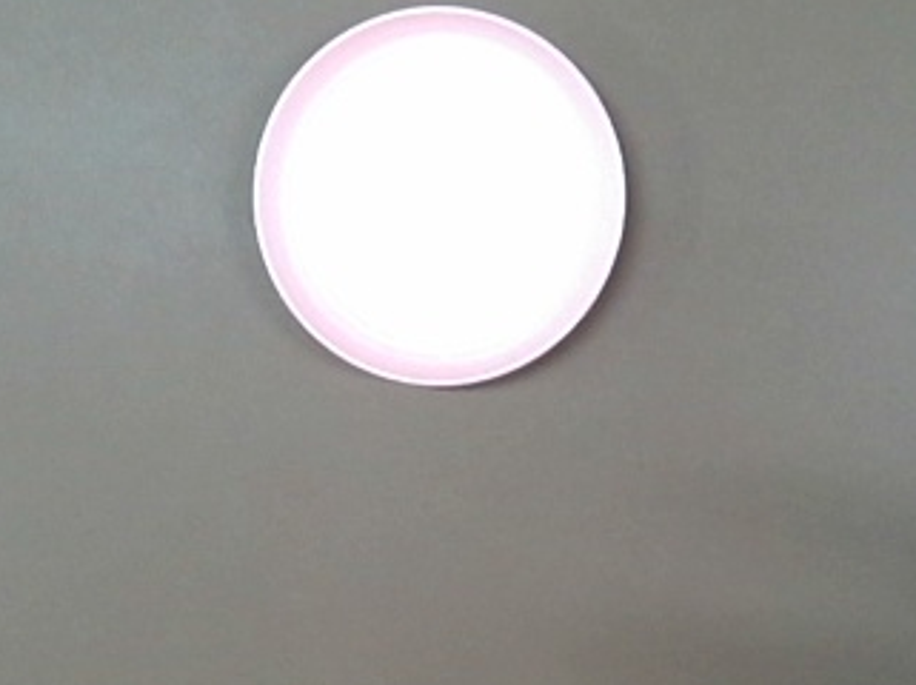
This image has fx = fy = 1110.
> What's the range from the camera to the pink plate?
601mm
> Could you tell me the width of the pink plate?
196mm
